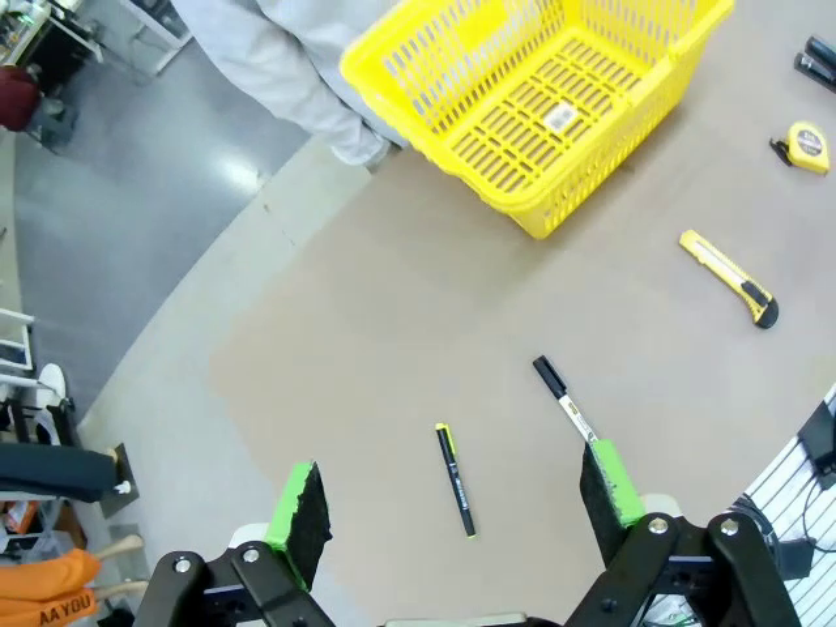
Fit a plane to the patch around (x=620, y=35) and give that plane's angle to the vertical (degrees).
7 deg
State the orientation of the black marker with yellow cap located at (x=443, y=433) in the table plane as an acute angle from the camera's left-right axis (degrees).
75 deg
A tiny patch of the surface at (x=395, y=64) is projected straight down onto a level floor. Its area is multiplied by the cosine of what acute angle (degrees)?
85 deg
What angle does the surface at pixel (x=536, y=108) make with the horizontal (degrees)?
1 deg
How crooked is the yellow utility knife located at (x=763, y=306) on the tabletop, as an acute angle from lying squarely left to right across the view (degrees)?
45 deg
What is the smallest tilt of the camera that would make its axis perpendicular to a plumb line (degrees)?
67 deg
